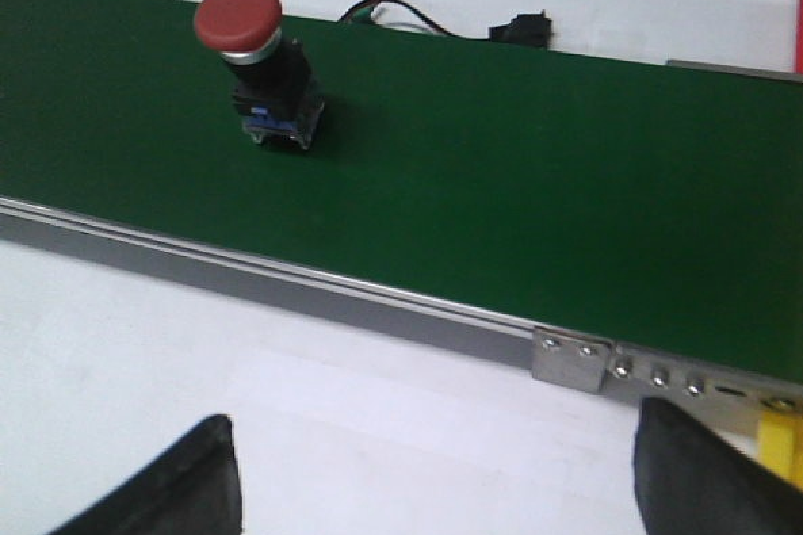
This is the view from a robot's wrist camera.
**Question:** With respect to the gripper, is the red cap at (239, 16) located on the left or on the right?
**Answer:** Left.

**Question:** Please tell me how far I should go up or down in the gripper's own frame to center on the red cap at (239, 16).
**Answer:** 0.074 m up.

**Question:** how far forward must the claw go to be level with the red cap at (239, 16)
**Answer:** 0.194 m.

